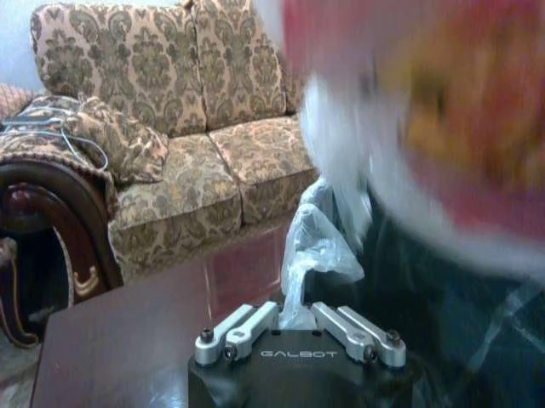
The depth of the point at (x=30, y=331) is 3.8 feet.
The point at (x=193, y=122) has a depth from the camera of 5.3 feet.
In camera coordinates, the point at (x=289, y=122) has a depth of 5.7 feet.
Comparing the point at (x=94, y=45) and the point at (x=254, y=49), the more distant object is the point at (x=254, y=49).
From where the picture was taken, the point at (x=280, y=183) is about 4.2 feet away.
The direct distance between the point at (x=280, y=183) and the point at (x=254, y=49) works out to 2.5 feet.
